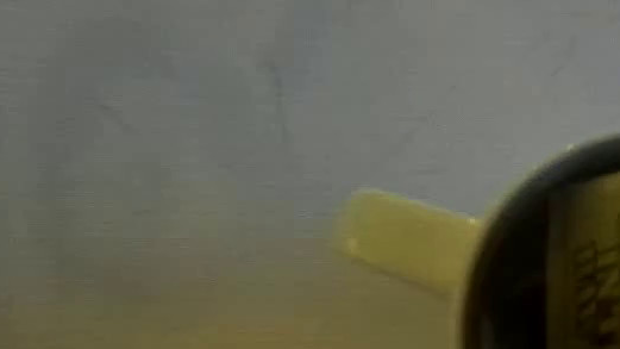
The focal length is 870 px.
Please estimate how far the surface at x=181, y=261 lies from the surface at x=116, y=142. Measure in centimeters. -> Approx. 4 cm
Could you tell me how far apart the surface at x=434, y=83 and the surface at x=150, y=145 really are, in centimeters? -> Approx. 9 cm
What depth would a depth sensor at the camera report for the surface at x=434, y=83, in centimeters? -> Approx. 27 cm
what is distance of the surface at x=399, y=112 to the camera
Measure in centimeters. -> Approx. 27 cm
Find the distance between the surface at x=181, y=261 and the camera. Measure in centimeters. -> Approx. 28 cm
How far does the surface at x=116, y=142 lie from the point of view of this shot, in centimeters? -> Approx. 29 cm
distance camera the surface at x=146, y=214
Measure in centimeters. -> Approx. 29 cm
